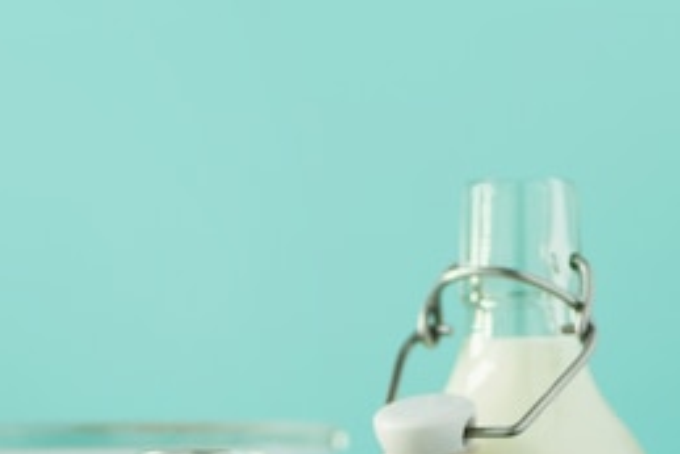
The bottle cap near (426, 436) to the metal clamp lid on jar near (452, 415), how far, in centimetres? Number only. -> 1.1
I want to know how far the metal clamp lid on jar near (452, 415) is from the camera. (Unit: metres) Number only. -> 1.221
